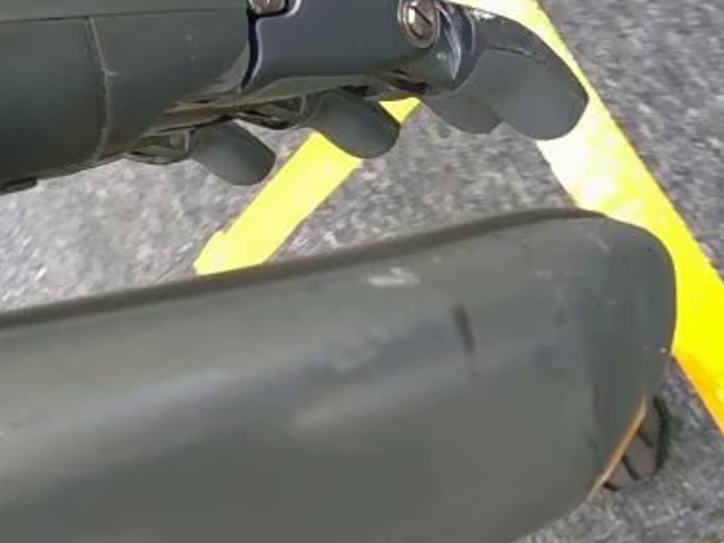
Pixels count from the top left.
### Find the distance between the surface at (723, 538) and the camera. (in centimeters)
60.8 cm

### Find the distance between the surface at (6, 249) and the camera. (in centimeters)
130.9 cm

### Find the distance between the surface at (650, 461) and the camera. (in centimeters)
63.3 cm

### Find the distance between the surface at (604, 180) and the camera. (in centimeters)
65.0 cm

